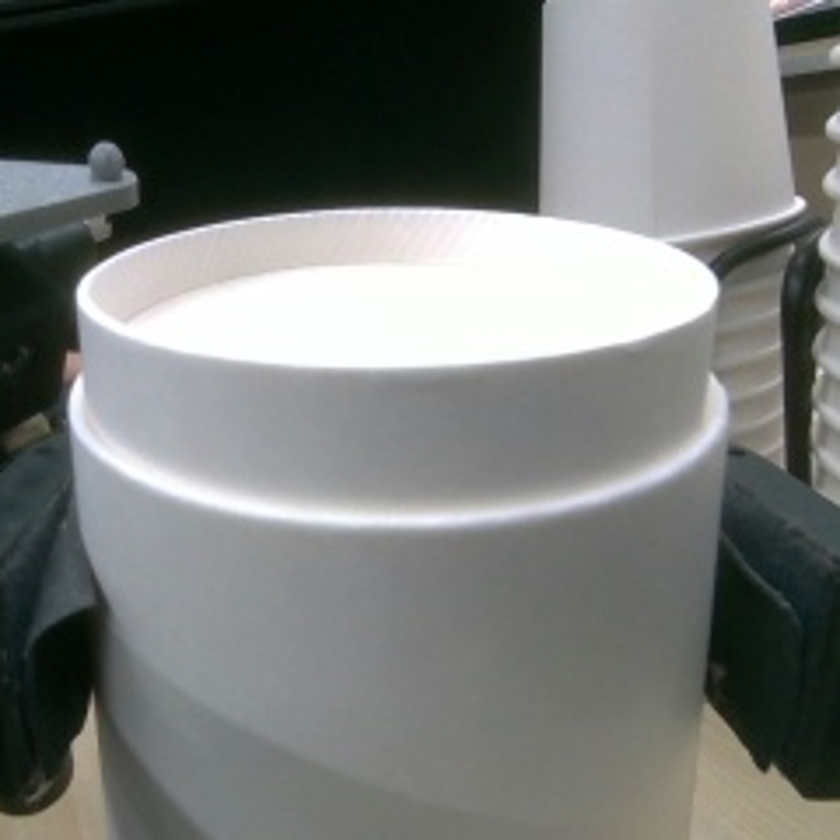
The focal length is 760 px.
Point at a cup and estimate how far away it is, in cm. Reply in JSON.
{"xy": [407, 621], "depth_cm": 5.7}
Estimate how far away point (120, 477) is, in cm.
6.3
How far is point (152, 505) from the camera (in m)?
0.06
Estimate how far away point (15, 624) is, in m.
0.07
